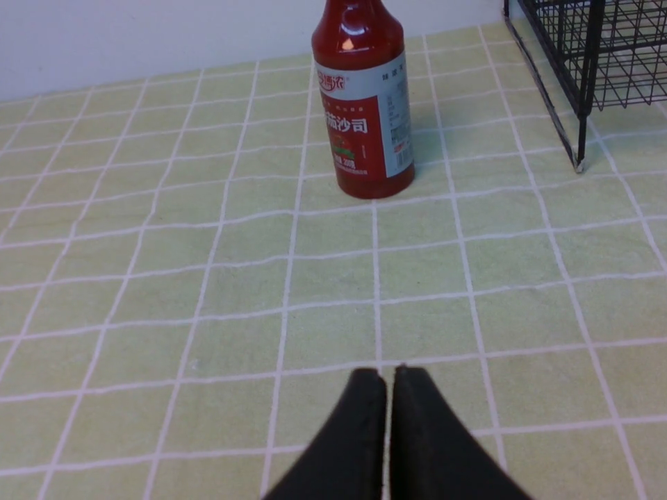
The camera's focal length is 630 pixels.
### Say which is nearer to the lens: the spot at pixel column 372, row 263 or the spot at pixel column 42, row 134.
spot at pixel column 372, row 263

### The spot at pixel column 479, row 243 is how far from the camera (mm)? Leave out the unit.
341

### How much distance lies between the spot at pixel column 455, row 183 and the spot at pixel column 479, row 243, point to point (mm)? Leave out the unit.
58

### Find the depth of the spot at pixel column 114, row 73. (in mm) Leave out the unit.
576

